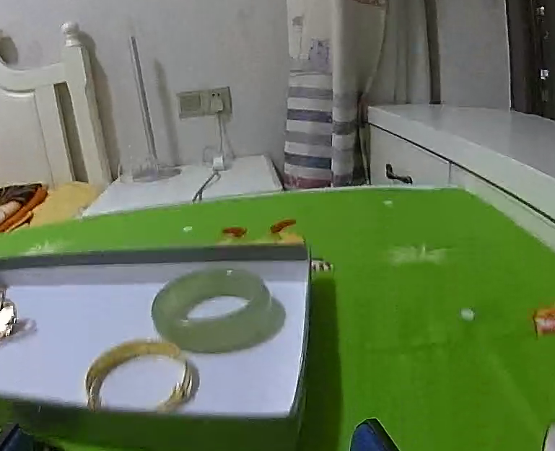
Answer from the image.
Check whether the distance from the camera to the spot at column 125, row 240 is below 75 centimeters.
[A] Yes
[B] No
A
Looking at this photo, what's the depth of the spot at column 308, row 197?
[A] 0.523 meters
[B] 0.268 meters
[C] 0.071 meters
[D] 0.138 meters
A
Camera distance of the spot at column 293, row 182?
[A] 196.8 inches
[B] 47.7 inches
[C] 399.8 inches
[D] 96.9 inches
B
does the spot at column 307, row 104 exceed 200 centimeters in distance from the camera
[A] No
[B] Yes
A
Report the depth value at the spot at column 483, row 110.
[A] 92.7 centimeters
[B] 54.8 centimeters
A
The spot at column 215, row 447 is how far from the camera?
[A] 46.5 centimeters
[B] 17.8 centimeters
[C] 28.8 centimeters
B
